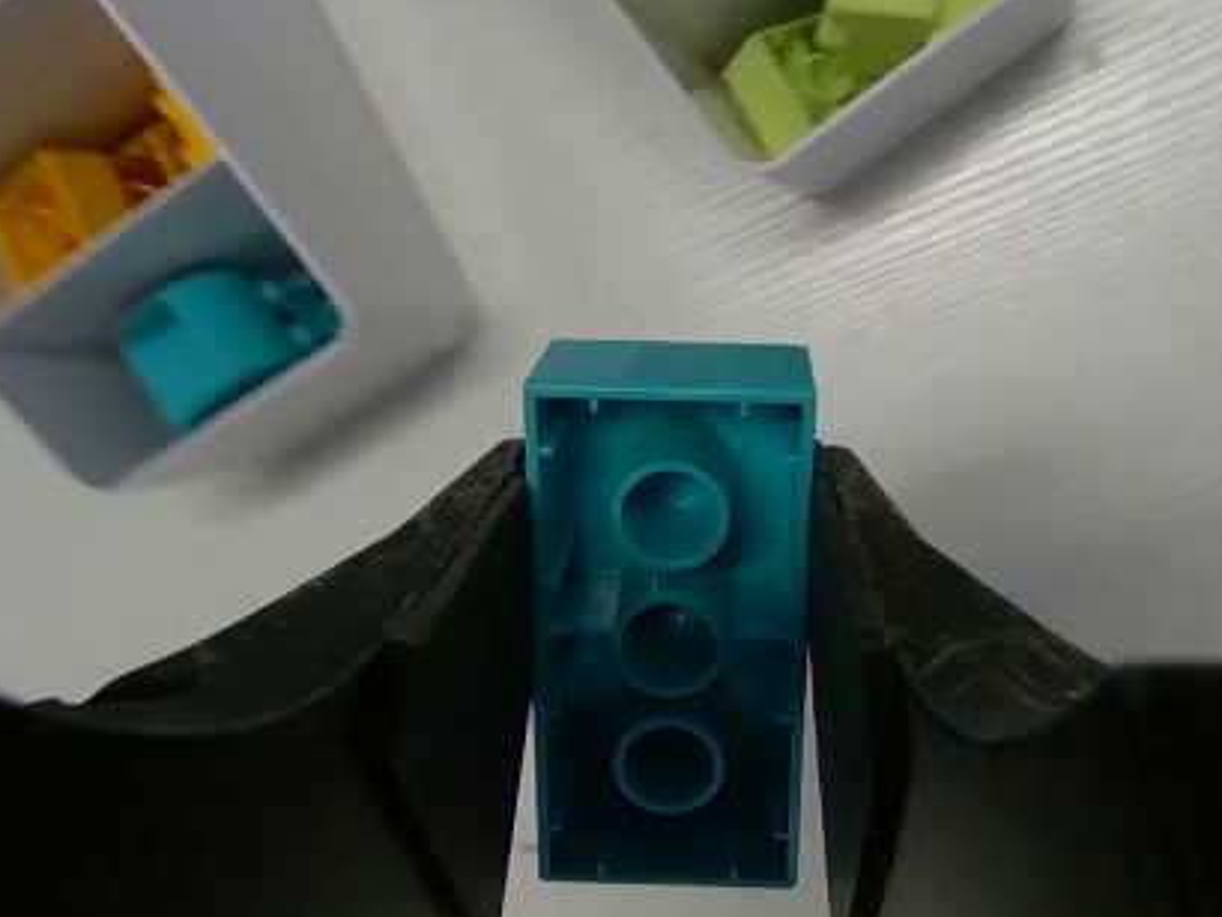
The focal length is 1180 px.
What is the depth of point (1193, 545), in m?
0.302
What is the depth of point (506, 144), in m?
0.351
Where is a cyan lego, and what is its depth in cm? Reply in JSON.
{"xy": [670, 449], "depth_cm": 13.4}
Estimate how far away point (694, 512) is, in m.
0.134
